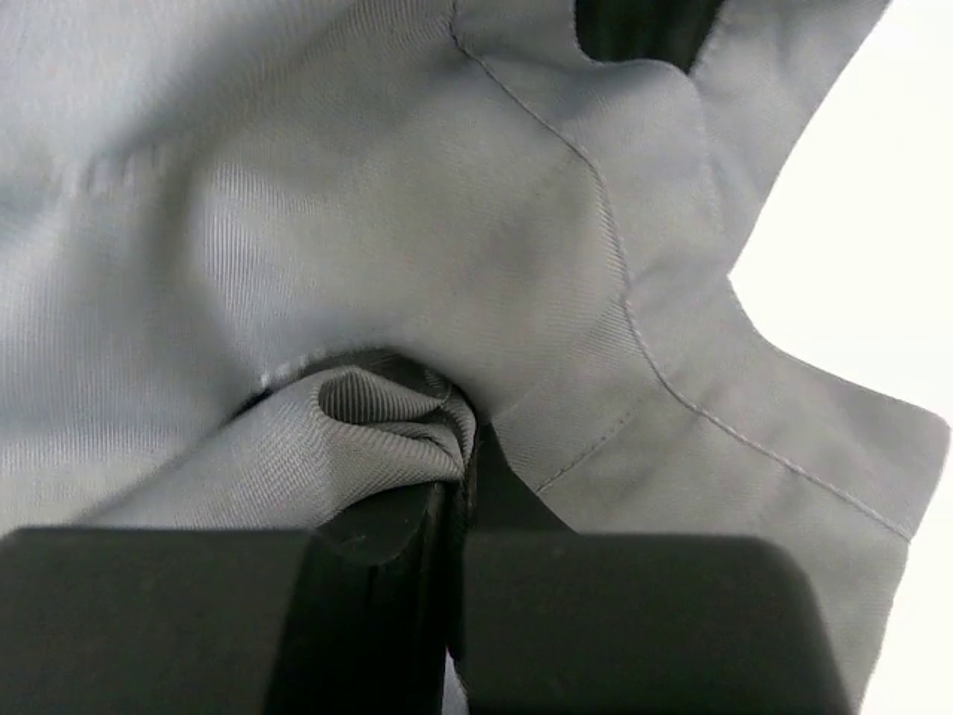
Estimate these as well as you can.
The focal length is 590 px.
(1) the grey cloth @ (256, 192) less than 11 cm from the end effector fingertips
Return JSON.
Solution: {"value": true}
